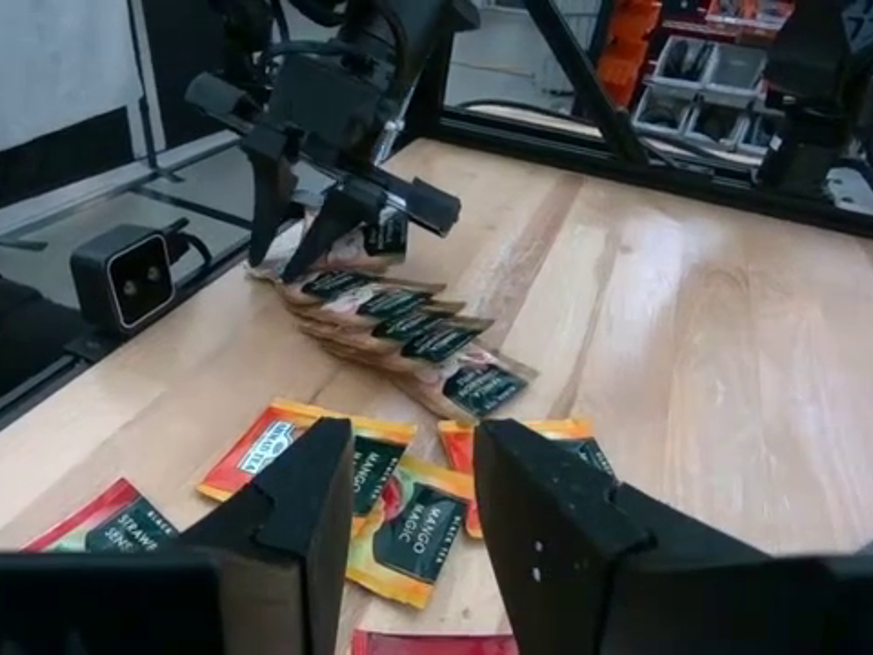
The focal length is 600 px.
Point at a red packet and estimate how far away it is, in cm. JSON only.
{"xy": [120, 524], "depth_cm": 23.1}
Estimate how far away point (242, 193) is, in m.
2.381
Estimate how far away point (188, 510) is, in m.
0.242
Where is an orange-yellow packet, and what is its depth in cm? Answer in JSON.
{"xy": [568, 430], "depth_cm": 29.1}
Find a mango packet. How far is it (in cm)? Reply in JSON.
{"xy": [399, 548], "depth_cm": 23.1}
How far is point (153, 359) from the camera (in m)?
0.319
